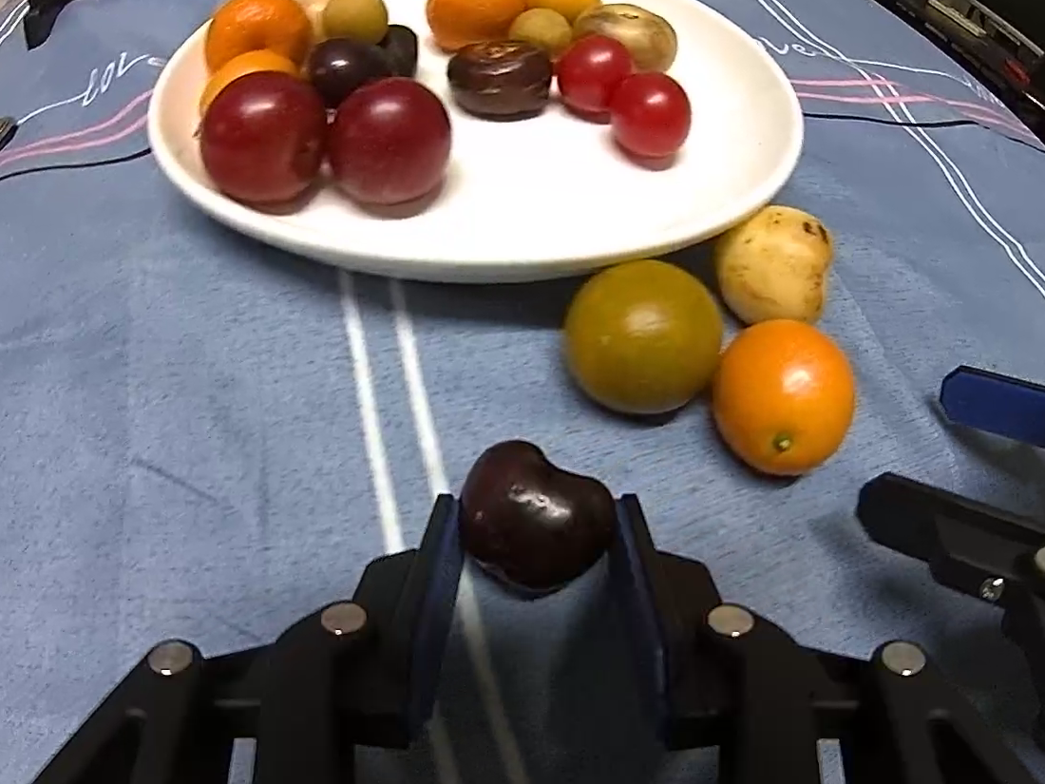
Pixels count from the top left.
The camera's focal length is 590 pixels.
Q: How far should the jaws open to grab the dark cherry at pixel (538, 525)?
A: Width-wise, the dark cherry at pixel (538, 525) comes in at 31 millimetres.
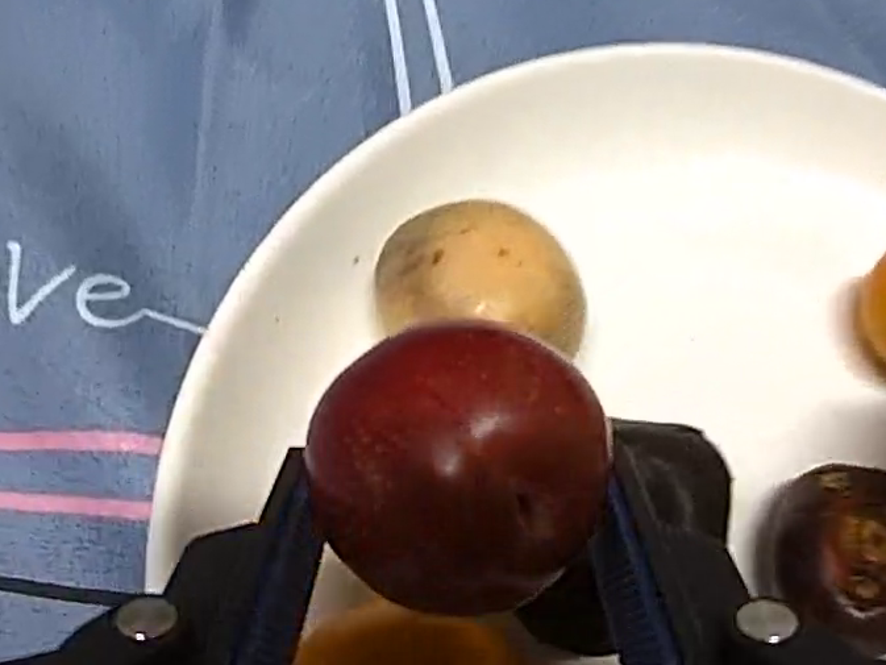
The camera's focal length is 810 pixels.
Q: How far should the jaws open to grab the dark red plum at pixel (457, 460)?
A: Width-wise, the dark red plum at pixel (457, 460) comes in at 39 millimetres.
